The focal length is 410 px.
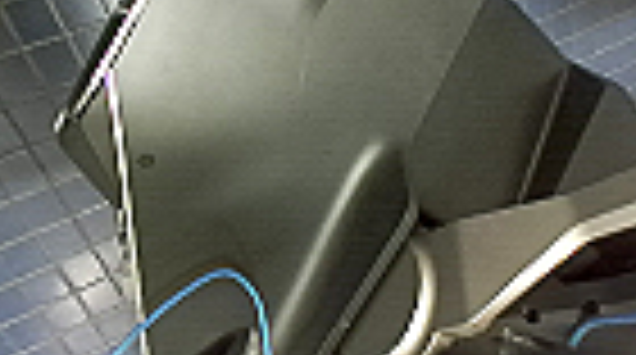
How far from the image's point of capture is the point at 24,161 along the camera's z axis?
518 mm

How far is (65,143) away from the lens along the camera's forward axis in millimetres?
317

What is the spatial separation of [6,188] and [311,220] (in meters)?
0.451

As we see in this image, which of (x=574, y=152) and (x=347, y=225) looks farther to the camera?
(x=574, y=152)

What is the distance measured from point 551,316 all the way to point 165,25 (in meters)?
0.291

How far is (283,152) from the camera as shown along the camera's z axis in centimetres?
30.2

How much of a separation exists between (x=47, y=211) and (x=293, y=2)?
0.466 metres

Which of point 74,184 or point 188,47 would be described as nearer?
point 188,47

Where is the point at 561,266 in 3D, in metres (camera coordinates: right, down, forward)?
(0.144, 0.053, 0.241)

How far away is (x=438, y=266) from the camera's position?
0.931ft

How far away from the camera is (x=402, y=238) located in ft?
0.986

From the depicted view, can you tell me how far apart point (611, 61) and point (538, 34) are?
0.502 meters

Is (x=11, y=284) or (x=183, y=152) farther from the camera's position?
(x=11, y=284)

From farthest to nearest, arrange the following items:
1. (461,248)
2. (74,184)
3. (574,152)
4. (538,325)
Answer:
(74,184), (574,152), (461,248), (538,325)

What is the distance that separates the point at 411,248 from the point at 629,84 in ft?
2.719

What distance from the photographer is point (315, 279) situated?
320 millimetres

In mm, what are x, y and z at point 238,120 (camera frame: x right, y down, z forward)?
(-56, -40, 284)

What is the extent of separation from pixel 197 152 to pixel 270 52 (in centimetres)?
8.7

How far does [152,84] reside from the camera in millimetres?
256

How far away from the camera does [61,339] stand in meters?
0.590

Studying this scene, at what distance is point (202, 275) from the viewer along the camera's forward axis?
0.288 metres

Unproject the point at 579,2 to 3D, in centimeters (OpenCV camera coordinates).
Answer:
(47.2, -31.6, 74.8)

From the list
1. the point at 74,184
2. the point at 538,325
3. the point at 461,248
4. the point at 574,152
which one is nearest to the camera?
the point at 538,325
